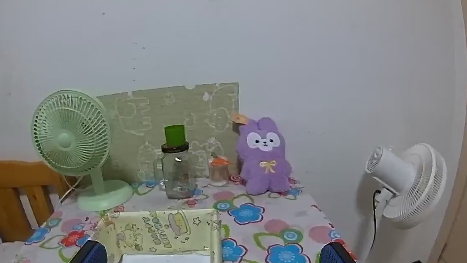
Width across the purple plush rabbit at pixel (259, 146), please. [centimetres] 11.8 centimetres
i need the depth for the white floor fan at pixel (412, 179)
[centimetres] 60.9 centimetres
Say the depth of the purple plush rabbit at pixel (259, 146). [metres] 0.667 metres
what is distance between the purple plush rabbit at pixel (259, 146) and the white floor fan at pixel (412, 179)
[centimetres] 49.8 centimetres
